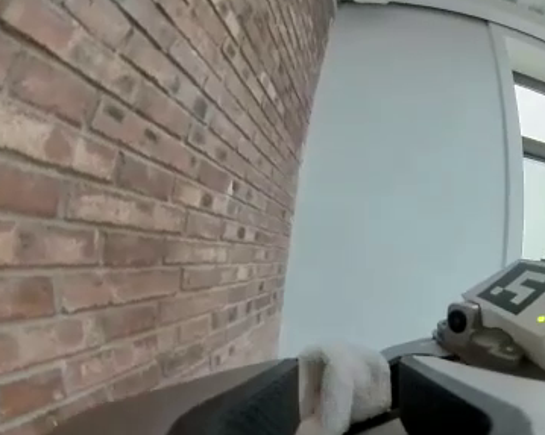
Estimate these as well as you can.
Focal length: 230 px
- true distance the surface at (x=381, y=325) to the surface at (x=516, y=229): 82.4 cm
- camera depth of the surface at (x=337, y=387): 8.5 cm
- farther one between the surface at (x=471, y=211) and the surface at (x=210, y=162): The surface at (x=471, y=211)
- d(the surface at (x=210, y=162), the surface at (x=337, y=387)): 53.0 cm
- depth to the surface at (x=322, y=188): 108.2 cm
- camera-to-surface at (x=381, y=325) distance: 87.6 cm
- depth of the surface at (x=516, y=229): 68.1 cm
